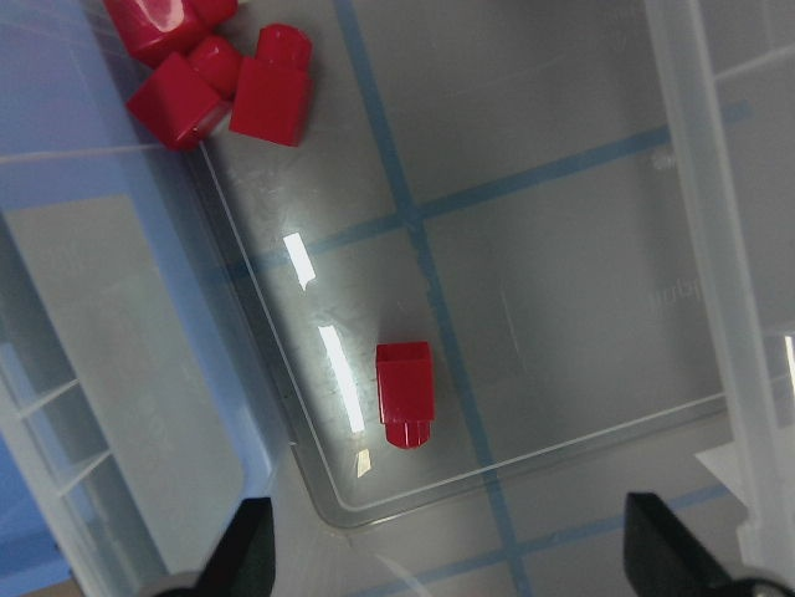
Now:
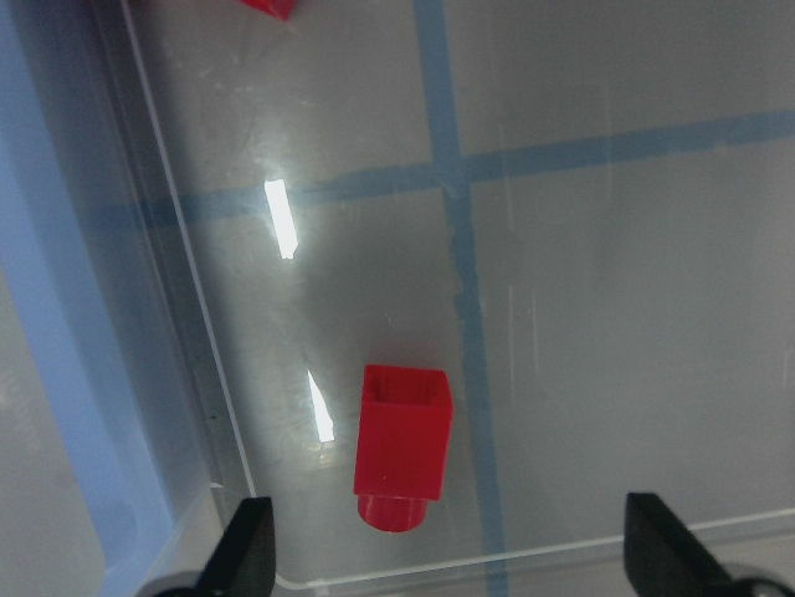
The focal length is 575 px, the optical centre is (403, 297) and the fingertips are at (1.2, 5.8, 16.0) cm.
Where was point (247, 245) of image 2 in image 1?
[293, 281]
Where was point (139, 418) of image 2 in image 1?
[244, 396]
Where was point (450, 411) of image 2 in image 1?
[430, 360]
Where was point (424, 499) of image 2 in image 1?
[426, 420]
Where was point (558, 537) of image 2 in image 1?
[528, 448]
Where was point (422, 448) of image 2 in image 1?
[419, 386]
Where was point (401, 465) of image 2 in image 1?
[408, 399]
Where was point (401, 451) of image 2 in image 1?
[406, 390]
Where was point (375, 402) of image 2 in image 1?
[385, 361]
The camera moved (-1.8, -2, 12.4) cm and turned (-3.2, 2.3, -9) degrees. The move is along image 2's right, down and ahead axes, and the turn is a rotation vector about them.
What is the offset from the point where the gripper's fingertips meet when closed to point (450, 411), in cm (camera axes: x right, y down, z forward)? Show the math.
Same point in image 1: (430, 360)
Lens distortion: small
Without the rotation = (430, 360) rotated by (3.2, -2.3, 9) degrees = (399, 329)
Parallax in y = 329 - 411 = -82 px
Pixels from centre = 329 - 297 = 32 px
Depth = (focal length · move down - pixels from centre · move ahead) / parallax = (575 · (-2) - 32 · 12.4) / (-82) = (-1150 - 396.8) / (-82) = -1546.8 / (-82) = 18.9 cm
Right of the camera = (x - centre x) · depth / focal length = (450 - 403) · 18.9 / 575 = 1.5 cm
Down from the camera = (y - centre y) · depth / focal length = (411 - 297) · 18.9 / 575 = 3.7 cm
Offset = (right, down, depth) - fingertips = (1.5, 3.7, 18.9) - (1.2, 5.8, 16.0) = (0.3, -2.1, 2.9) cm
Between the fingers? no
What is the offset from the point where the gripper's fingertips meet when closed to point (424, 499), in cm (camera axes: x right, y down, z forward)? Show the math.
Same point in image 1: (426, 420)
Lens distortion: small
Without the rotation = (426, 420) rotated by (3.2, -2.3, 9) degrees = (386, 387)
Parallax in y = 387 - 499 = -112 px
Pixels from centre = 387 - 297 = 90 px
Depth = (focal length · move down - pixels from centre · move ahead) / parallax = (575 · (-2) - 90 · 12.4) / (-112) = (-1150 - 1116) / (-112) = -2266 / (-112) = 20.2 cm
Right of the camera = (x - centre x) · depth / focal length = (424 - 403) · 20.2 / 575 = 0.7 cm
Down from the camera = (y - centre y) · depth / focal length = (499 - 297) · 20.2 / 575 = 7.1 cm
Offset = (right, down, depth) - fingertips = (0.7, 7.1, 20.2) - (1.2, 5.8, 16.0) = (-0.5, 1.3, 4.2) cm
Between the fingers? no
